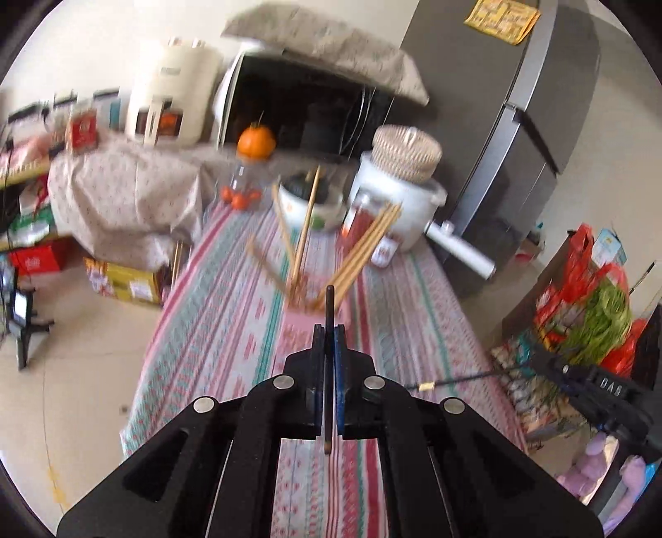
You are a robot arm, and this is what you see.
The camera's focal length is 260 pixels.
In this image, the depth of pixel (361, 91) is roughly 22.7 in.
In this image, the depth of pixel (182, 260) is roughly 24.3 in.
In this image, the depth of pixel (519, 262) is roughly 81.2 in.
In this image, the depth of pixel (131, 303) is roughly 23.6 in.
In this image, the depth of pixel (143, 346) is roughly 20.9 in.
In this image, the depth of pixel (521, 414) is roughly 14.1 in.
